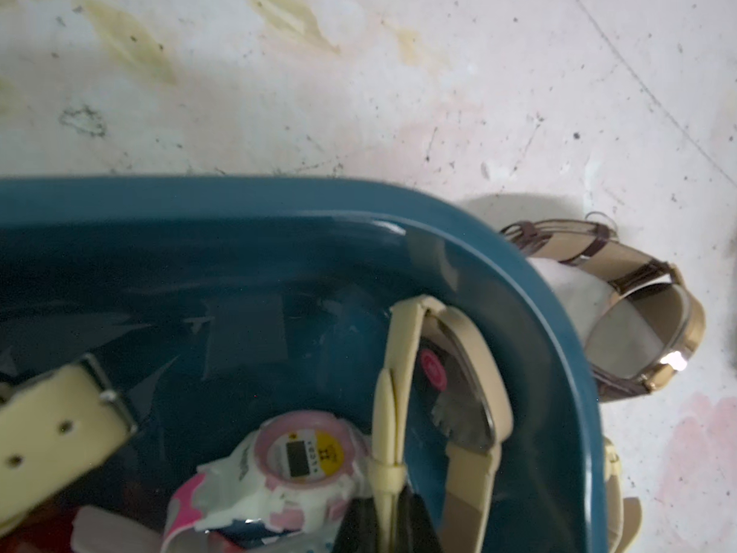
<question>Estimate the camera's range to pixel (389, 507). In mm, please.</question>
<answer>82 mm</answer>
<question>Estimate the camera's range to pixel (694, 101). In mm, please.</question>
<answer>166 mm</answer>
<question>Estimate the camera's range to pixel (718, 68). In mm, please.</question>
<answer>168 mm</answer>
